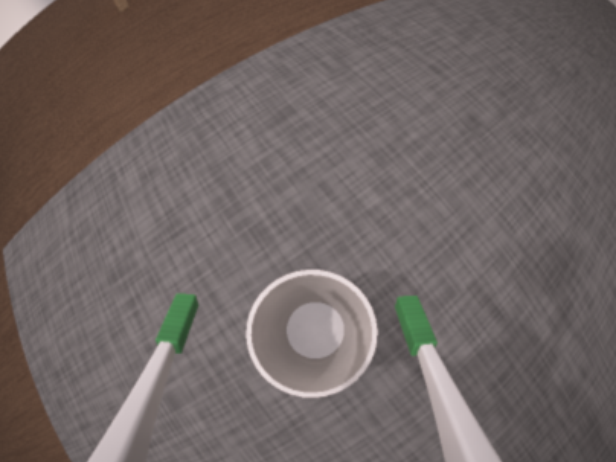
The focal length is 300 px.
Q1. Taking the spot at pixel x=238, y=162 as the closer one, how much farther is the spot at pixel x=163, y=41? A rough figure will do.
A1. By about 102 cm.

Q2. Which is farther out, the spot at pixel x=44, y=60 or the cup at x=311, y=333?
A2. Looks like the spot at pixel x=44, y=60.

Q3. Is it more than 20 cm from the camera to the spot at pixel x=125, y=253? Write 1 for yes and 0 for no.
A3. 1

